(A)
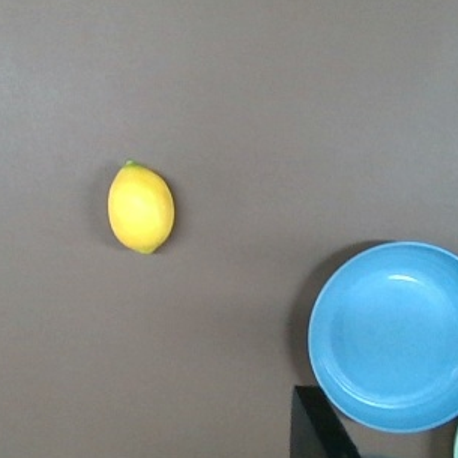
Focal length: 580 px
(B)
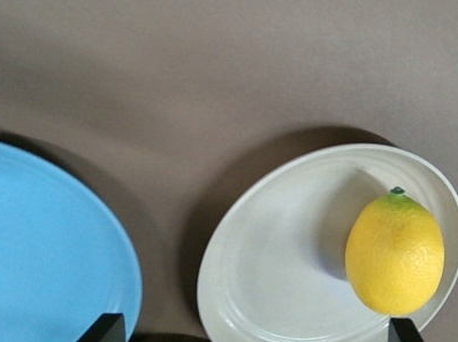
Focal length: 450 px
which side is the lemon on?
Right.
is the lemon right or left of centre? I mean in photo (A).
Left.
